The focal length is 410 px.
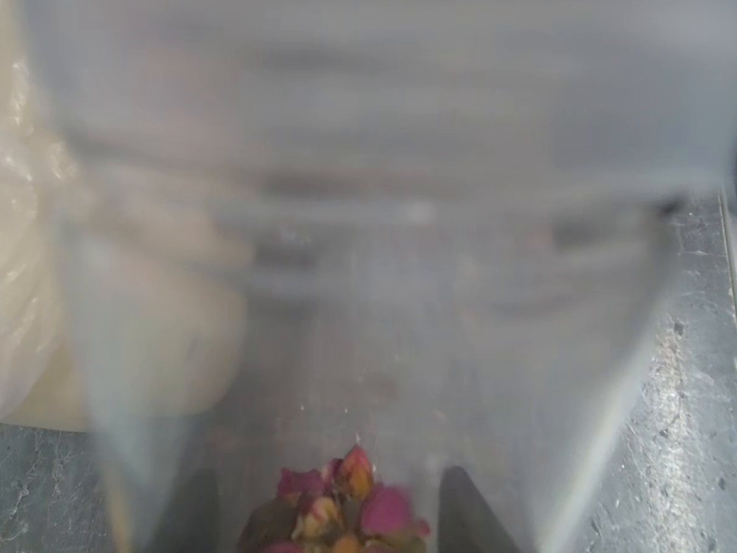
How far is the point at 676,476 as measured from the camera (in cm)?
23.8

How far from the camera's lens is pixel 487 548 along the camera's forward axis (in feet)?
0.241

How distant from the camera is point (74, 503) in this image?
0.289 meters

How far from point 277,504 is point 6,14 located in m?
0.112

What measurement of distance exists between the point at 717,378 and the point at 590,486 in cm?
9.3

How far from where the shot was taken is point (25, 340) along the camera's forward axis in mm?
116

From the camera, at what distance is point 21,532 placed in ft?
0.943

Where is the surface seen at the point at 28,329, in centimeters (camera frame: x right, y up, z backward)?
(-10.6, -1.5, -11.6)

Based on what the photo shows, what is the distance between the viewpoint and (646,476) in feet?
0.786

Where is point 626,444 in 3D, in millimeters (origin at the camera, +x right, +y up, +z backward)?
(143, -88, -248)

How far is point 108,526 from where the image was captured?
27.7 cm

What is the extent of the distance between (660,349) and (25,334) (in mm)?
319

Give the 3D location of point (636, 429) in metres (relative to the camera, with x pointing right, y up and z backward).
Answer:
(0.149, -0.081, -0.250)

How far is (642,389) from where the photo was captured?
25.9cm

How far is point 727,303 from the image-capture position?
0.271m
